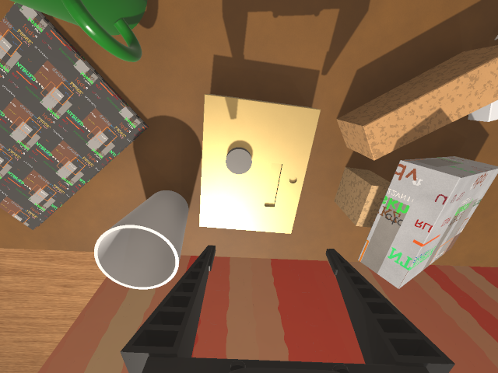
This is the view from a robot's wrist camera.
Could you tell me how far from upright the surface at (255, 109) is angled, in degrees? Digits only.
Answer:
90
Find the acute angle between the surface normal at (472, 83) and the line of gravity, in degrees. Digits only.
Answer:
0
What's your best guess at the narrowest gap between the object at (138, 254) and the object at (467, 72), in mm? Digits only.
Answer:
202
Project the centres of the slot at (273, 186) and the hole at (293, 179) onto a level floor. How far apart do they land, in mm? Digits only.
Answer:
22
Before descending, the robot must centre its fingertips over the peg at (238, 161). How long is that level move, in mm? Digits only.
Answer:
42
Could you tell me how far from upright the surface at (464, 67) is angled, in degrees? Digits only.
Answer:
0
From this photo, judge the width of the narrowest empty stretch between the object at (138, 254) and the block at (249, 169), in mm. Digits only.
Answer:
16
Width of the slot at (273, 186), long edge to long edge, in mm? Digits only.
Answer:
11
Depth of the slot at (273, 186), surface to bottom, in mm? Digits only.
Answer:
4
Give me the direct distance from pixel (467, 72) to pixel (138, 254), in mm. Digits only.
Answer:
355
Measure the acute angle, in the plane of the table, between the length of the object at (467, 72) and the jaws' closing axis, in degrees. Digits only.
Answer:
30
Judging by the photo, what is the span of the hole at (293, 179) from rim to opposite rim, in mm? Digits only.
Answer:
8
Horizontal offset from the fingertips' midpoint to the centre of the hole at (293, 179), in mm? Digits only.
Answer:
39
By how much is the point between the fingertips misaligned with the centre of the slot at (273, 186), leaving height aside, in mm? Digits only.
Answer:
17
